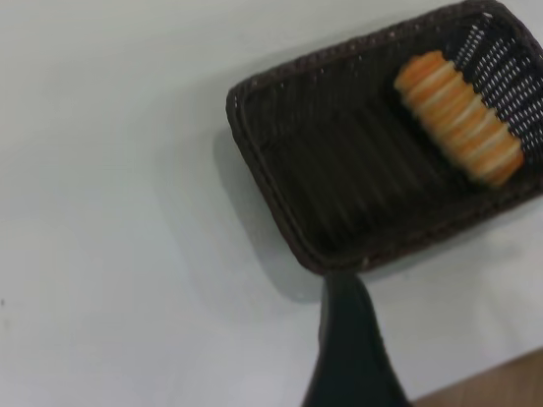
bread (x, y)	column 459, row 116
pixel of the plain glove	Not in this picture
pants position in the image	Not in frame
